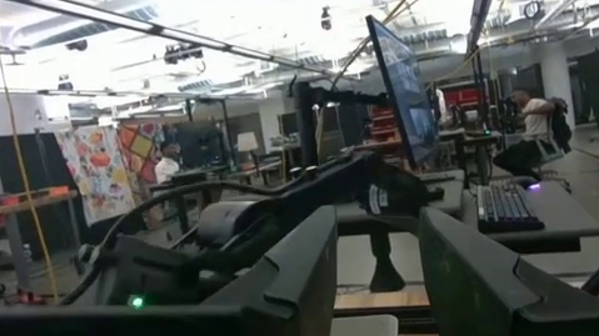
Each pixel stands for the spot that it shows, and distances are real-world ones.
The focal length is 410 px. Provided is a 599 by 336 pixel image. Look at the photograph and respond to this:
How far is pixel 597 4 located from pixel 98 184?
6.655 meters

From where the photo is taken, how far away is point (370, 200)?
521 mm

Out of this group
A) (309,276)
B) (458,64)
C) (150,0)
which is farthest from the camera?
(458,64)

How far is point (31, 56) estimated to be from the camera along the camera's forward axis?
16.254 feet

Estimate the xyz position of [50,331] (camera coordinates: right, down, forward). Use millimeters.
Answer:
(-22, 14, 38)

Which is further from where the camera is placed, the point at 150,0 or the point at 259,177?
the point at 259,177

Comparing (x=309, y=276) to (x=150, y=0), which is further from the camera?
(x=150, y=0)

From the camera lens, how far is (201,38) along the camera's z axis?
173.98 inches

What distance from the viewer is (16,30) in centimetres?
434.1

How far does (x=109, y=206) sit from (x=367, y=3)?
13.776 ft

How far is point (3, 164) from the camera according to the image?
4400 mm

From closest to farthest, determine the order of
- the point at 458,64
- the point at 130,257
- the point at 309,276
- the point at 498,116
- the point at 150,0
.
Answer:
the point at 309,276, the point at 130,257, the point at 150,0, the point at 498,116, the point at 458,64

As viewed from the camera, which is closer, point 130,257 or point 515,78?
point 130,257

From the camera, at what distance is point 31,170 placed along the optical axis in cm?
468.6

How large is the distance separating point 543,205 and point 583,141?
173.96 inches

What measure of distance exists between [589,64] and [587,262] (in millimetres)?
2767

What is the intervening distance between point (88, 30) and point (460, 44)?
431.9 cm

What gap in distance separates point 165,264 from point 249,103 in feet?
17.312

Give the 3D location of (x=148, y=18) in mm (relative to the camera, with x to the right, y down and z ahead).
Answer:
(-1362, -1364, 3772)

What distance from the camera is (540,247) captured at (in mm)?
911

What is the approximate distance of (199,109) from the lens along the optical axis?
550.2 centimetres

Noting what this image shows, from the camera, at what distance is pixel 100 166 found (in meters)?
5.630

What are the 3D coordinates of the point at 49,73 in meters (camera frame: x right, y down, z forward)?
(-2.954, -1.135, 5.076)
